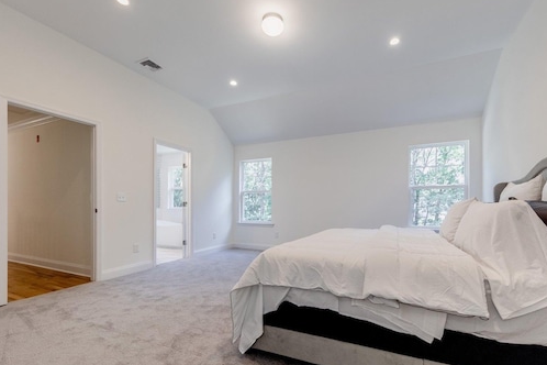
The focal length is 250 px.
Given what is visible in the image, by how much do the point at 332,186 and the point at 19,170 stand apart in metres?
5.43

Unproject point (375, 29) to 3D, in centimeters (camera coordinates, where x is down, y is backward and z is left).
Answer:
(-161, -276, -109)

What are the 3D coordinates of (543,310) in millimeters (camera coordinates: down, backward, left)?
(540, -948, -1136)

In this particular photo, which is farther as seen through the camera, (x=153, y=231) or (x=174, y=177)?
(x=174, y=177)

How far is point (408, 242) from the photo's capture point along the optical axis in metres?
1.83

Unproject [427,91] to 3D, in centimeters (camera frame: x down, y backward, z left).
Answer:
(-133, -374, -231)

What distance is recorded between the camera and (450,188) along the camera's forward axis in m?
4.06

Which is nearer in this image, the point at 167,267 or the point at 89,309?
the point at 89,309

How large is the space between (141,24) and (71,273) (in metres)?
3.47

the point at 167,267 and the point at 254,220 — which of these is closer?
the point at 167,267

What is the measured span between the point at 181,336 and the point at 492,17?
4036mm

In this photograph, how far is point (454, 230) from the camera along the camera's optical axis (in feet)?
6.57

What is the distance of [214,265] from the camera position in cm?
410

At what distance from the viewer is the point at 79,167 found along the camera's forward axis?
385 cm

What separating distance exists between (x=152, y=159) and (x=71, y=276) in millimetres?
1976

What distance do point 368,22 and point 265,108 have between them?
2.49 meters

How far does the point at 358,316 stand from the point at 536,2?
10.0 feet

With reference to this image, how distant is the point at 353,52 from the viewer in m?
3.18

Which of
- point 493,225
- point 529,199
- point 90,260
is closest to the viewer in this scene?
point 493,225

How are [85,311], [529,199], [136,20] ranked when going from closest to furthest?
[529,199], [85,311], [136,20]

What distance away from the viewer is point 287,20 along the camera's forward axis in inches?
107

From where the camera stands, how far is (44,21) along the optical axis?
3039mm

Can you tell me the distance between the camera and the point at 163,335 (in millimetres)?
1869
